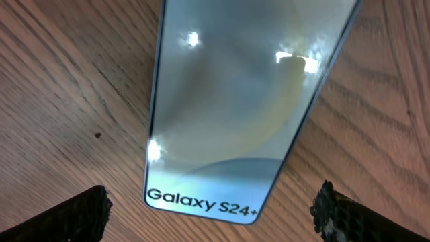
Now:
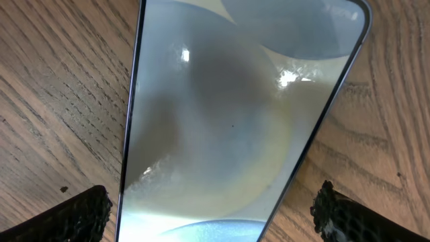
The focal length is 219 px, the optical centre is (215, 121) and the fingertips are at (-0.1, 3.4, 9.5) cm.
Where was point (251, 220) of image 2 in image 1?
[268, 158]
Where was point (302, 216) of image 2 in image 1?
[316, 157]
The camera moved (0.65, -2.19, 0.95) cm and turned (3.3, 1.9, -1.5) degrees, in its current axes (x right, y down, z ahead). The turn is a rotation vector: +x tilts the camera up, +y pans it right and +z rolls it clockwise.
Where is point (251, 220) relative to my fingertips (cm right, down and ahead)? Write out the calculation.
In image 1: (268, 158)
Lens distortion: small
Without the rotation = (268, 158) rotated by (-3.3, -1.9, 1.5) degrees = (260, 172)
Shift in y = 172 − 220 = -48 px
Pixels from centre = 172 − 121 = 51 px
Depth = (focal length × move down − pixels from centre × move ahead) ÷ shift = (219 × (-2.19) − 51 × 0.95) ÷ (-48) = (-479.61 − 48.45) ÷ (-48) = -528.06 ÷ (-48) = 11.0 cm
Right of the camera = (x − centre x) × depth ÷ focal length = (251 − 215) × 11.0 ÷ 219 = 1.8 cm
Down from the camera = (y − centre y) × depth ÷ focal length = (220 − 121) × 11.0 ÷ 219 = 5.0 cm
From the fingertips = (right, down, depth) − fingertips = (1.8, 5.0, 11.0) − (-0.1, 3.4, 9.5) = (1.9, 1.6, 1.5) cm
Between the fingers? no
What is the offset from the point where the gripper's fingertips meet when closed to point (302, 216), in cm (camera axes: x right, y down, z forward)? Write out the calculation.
In image 1: (316, 157)
Lens distortion: small
Without the rotation = (316, 157) rotated by (-3.3, -1.9, 1.5) degrees = (307, 172)
Shift in y = 172 − 216 = -44 px
Pixels from centre = 172 − 121 = 51 px
Depth = (focal length × move down − pixels from centre × move ahead) ÷ shift = (219 × (-2.19) − 51 × 0.95) ÷ (-44) = (-479.61 − 48.45) ÷ (-44) = -528.06 ÷ (-44) = 12.0 cm
Right of the camera = (x − centre x) × depth ÷ focal length = (302 − 215) × 12.0 ÷ 219 = 4.8 cm
Down from the camera = (y − centre y) × depth ÷ focal length = (216 − 121) × 12.0 ÷ 219 = 5.2 cm
From the fingertips = (right, down, depth) − fingertips = (4.8, 5.2, 12.0) − (-0.1, 3.4, 9.5) = (4.9, 1.8, 2.5) cm
Between the fingers? no
